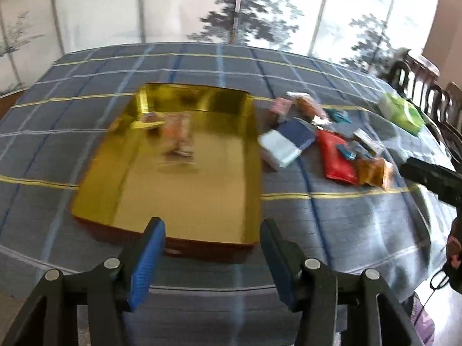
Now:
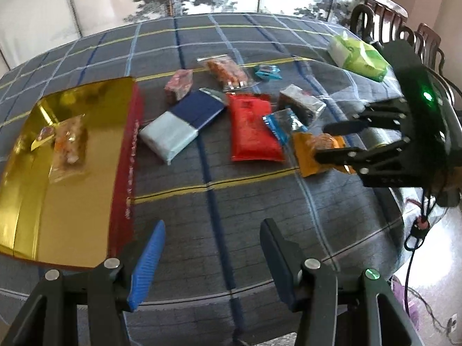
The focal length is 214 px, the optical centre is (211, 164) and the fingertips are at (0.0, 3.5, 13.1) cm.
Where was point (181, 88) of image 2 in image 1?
[284, 113]
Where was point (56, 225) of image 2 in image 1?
[166, 207]
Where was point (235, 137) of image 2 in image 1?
[327, 162]
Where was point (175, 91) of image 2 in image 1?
[280, 114]
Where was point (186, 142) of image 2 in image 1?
[293, 158]
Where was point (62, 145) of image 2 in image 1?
[175, 133]
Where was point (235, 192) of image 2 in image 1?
[330, 202]
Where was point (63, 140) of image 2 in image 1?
[174, 129]
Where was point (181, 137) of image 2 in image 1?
[289, 152]
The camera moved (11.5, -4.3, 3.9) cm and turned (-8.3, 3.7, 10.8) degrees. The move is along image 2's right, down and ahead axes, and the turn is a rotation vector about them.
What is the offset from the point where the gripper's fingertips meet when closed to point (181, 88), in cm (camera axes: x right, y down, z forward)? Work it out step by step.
Same point in image 1: (284, 113)
Lens distortion: too large to triangulate
Estimated depth: about 27.2 cm
Right of the camera: about -4.1 cm
Down from the camera: about -10.2 cm
From the fingertips = (right, down, depth) - fingertips = (-4.1, -10.2, 27.2) - (0.0, 3.5, 13.1) = (-4.1, -13.7, 14.1) cm
Would closing now pinch that exact spot? no
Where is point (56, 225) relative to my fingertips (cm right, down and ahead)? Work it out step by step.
Same point in image 1: (166, 207)
Lens distortion: too large to triangulate
Estimated depth: about 19.3 cm
Right of the camera: about -18.0 cm
Down from the camera: about 7.1 cm
From the fingertips = (right, down, depth) - fingertips = (-18.0, 7.1, 19.3) - (0.0, 3.5, 13.1) = (-18.0, 3.6, 6.2) cm
Would closing now pinch that exact spot? no
